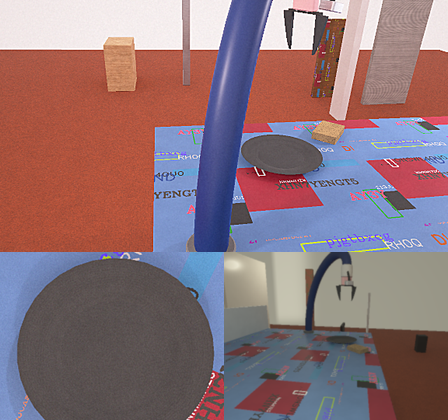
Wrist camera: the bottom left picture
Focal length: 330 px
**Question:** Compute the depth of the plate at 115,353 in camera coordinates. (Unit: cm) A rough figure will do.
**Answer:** 39 cm, roughly.

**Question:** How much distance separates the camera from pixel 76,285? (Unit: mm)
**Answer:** Estimated at 363 mm.

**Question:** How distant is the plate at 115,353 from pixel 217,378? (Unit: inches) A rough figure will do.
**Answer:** Estimated: 5 in.

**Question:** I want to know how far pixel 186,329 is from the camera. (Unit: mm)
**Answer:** Depth: 376 mm.

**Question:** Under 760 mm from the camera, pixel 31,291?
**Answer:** Yep

